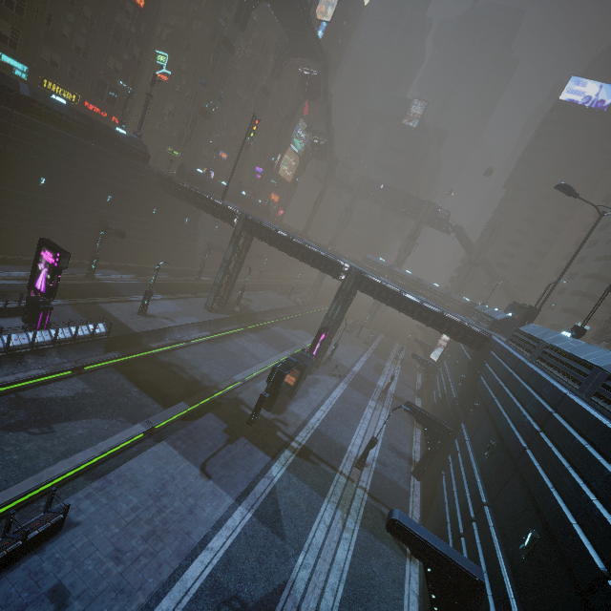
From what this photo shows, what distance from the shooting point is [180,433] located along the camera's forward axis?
57.3 ft

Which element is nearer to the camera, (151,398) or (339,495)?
(339,495)

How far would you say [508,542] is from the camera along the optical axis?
11156 mm

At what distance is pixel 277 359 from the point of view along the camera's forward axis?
108 feet

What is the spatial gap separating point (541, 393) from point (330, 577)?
12.6 m

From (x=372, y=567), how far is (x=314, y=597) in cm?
387

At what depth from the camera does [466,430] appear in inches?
804

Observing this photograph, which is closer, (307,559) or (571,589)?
(571,589)

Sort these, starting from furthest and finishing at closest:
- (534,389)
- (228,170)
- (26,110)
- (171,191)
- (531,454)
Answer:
1. (228,170)
2. (171,191)
3. (26,110)
4. (534,389)
5. (531,454)

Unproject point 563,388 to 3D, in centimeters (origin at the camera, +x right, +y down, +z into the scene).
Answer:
(1087, 348, 1286)

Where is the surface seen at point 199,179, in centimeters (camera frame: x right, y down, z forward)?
(-1498, -1767, 4300)

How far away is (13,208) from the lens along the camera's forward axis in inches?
1033

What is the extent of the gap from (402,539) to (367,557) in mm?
5229

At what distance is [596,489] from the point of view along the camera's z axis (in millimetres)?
8648

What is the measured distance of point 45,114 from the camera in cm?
2539

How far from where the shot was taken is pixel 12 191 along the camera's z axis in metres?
25.6

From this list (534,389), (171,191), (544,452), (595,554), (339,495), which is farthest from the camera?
(171,191)

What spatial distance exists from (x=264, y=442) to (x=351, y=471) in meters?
6.42

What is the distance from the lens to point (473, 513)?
14.1 metres

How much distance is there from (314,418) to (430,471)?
938 cm

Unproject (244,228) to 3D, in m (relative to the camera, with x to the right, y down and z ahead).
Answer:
(-6.57, -8.33, 33.09)

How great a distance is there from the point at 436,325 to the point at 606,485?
62.5 feet

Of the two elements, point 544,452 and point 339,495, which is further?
point 339,495
